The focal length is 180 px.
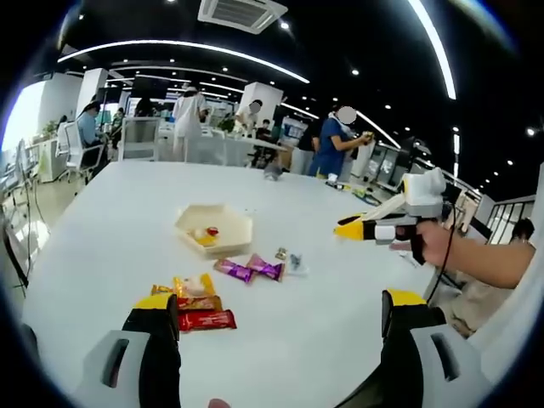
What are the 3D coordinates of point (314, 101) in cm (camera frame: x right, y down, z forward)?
(128.0, -370.4, 524.4)

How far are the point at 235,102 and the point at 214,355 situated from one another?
704.2 centimetres

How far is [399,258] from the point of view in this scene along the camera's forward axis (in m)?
0.60

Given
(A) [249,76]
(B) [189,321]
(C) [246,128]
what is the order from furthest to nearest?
(A) [249,76] > (C) [246,128] > (B) [189,321]

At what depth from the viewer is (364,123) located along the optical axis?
16.086 feet

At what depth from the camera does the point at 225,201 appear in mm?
653

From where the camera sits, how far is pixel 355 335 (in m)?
0.27

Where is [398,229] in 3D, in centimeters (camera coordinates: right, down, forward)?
(18.1, 2.9, 22.3)

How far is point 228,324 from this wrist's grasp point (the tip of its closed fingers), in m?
0.19

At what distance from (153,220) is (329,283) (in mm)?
498

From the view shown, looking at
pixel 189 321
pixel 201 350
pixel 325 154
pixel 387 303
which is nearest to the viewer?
pixel 387 303

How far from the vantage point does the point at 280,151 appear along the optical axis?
4178mm

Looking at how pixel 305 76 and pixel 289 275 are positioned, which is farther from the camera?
pixel 305 76

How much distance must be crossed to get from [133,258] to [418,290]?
825 mm

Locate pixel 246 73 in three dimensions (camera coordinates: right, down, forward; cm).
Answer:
(-92.7, -416.7, 427.4)

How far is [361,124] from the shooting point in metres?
4.91

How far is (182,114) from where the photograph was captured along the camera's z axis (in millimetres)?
1725

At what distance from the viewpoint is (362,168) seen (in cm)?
542.1

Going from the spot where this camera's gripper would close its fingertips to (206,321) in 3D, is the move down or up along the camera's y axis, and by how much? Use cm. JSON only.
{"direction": "down", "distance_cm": 12.4}

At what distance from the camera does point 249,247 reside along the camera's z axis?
454 mm

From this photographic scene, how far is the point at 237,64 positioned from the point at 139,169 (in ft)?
16.16

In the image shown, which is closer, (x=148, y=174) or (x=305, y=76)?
(x=148, y=174)

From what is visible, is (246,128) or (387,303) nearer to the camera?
(387,303)

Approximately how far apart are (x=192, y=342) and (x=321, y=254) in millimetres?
411

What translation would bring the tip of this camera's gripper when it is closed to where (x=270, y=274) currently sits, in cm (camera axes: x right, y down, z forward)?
(-1.0, 8.8, 24.5)

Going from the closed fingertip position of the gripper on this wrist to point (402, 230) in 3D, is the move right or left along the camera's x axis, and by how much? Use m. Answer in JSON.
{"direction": "right", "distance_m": 0.190}

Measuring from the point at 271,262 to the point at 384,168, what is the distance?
6252 millimetres
